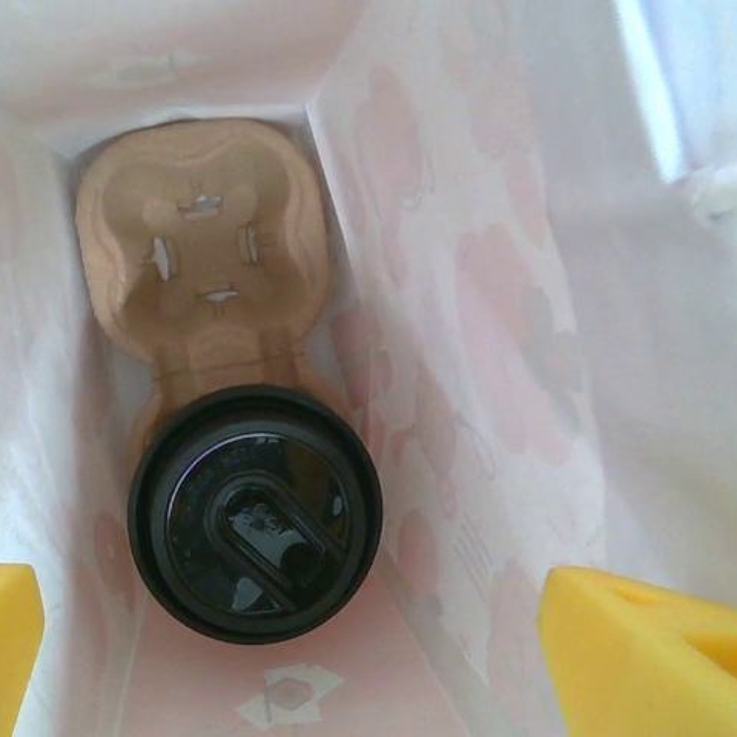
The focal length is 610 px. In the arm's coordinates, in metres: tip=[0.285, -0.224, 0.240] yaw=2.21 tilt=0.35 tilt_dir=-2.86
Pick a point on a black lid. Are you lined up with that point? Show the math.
Black lid: at (255, 499)
Where the gripper would land: (251, 439)
Offset right in the picture ≈ 0.001 m
Offset up in the picture ≈ -0.019 m
Picture right, in the arm's axes = (cos(yaw), sin(yaw)) = (cos(2.21), sin(2.21)) = (-0.597, 0.803)
Picture up, in the arm's axes = (-sin(yaw), cos(yaw)) = (-0.803, -0.597)
Move = offset right × picture right + offset up × picture up = 0.001 × (-0.597, 0.803) + (-0.019) × (-0.803, -0.597) = (0.015, 0.012) m
Target = tip + move = (0.285, -0.224) + (0.015, 0.012) = (0.300, -0.212) m
Distance to move = √(0.015² + 0.012²) = 0.019 m
Lined up (within 0.02 m)? 0.019 < 0.02, so yes
